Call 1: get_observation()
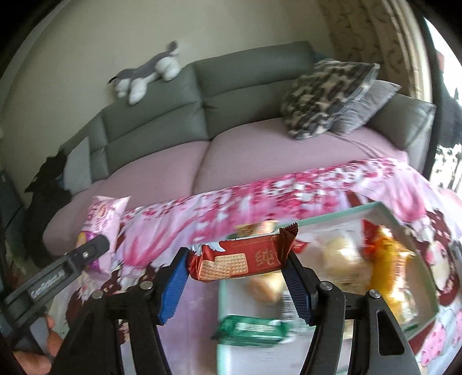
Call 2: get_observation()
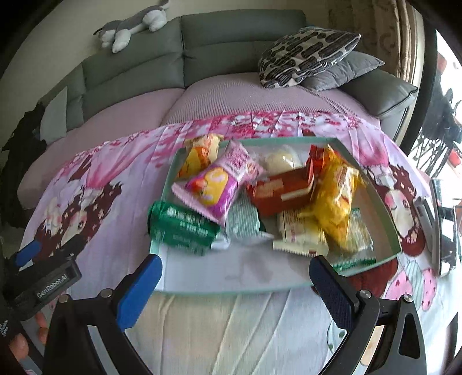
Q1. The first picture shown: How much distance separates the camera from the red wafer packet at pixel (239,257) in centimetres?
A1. About 10.9 cm.

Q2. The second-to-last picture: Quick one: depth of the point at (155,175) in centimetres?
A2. About 67.4 cm.

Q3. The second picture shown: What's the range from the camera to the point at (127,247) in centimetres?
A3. About 21.0 cm.

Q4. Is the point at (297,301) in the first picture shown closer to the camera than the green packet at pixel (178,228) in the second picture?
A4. Yep.

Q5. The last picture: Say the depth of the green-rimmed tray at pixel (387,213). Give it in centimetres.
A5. About 16.8 cm.

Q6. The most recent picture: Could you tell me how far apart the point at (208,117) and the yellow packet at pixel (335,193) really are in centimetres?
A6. About 36.5 cm.

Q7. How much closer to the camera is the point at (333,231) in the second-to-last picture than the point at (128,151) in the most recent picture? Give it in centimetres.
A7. 9.7 cm.

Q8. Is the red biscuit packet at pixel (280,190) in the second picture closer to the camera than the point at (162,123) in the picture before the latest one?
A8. Yep.

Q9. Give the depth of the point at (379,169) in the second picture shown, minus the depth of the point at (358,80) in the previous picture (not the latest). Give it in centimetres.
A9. -9.0 cm.

